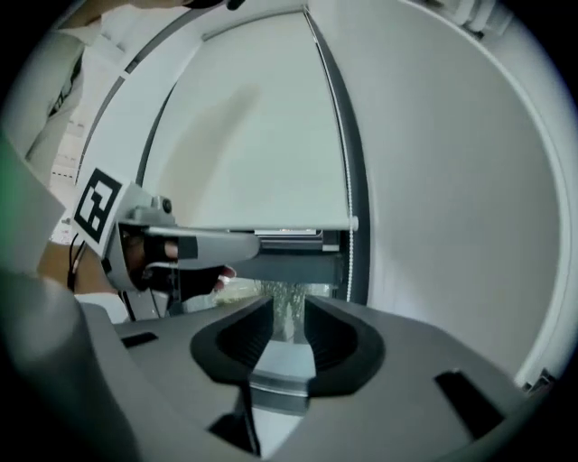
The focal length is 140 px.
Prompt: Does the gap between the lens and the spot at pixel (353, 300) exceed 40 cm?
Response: no

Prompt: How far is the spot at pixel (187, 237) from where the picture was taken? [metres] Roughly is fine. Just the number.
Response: 0.10

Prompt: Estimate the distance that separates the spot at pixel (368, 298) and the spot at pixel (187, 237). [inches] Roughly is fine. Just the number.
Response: 11

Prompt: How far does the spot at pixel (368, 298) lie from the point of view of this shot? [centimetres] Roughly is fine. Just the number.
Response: 20

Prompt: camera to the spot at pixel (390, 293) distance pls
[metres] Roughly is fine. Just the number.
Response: 0.14

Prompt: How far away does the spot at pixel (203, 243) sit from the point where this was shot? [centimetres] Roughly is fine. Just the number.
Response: 10

